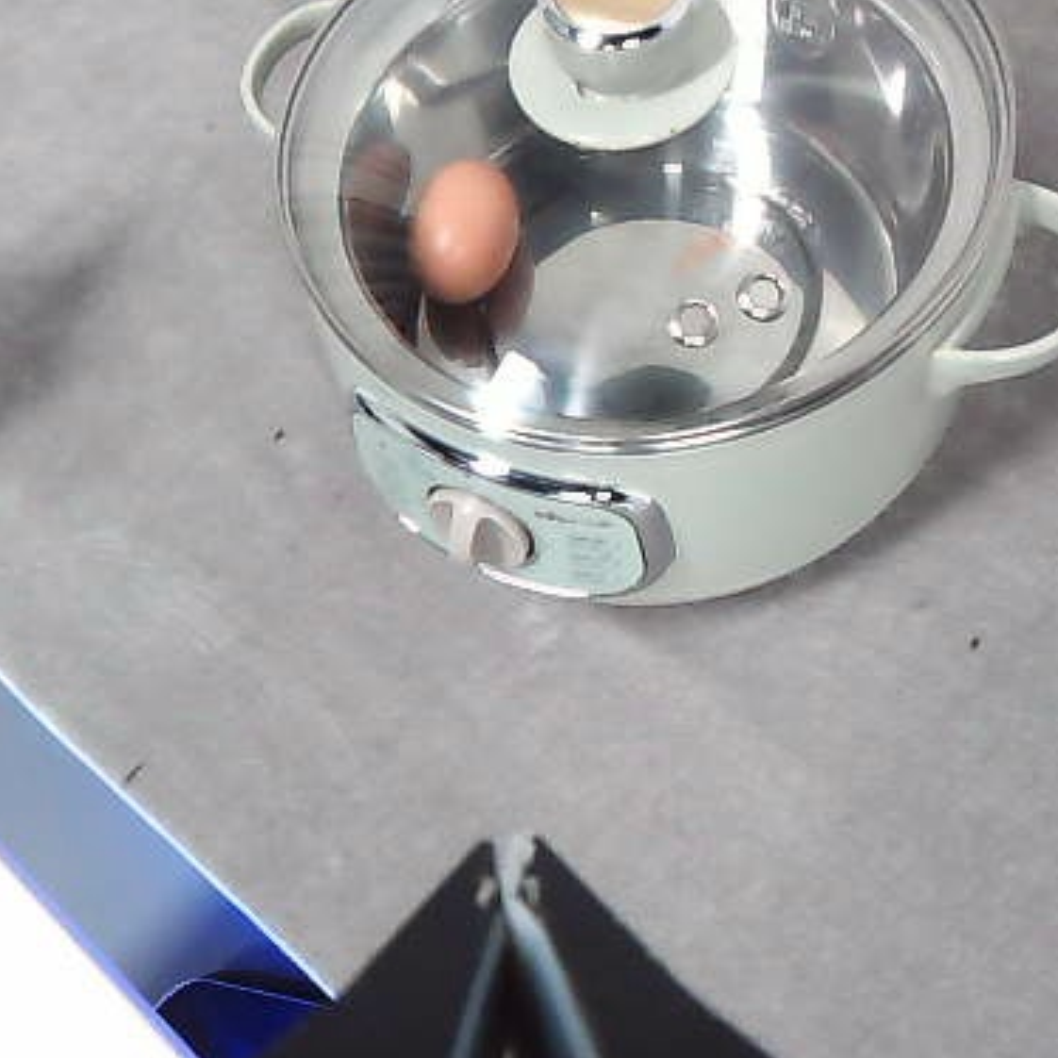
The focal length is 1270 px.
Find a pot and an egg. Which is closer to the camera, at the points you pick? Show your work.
Pot: pixel (717, 504), depth ≈ 40.4 cm
Egg: pixel (468, 227), depth ≈ 47.0 cm
Depths: 40.4 < 47.0
Answer: pot
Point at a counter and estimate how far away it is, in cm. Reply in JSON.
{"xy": [1056, 804], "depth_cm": 45.3}
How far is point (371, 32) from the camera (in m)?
0.45
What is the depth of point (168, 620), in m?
0.53
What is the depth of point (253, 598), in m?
0.53
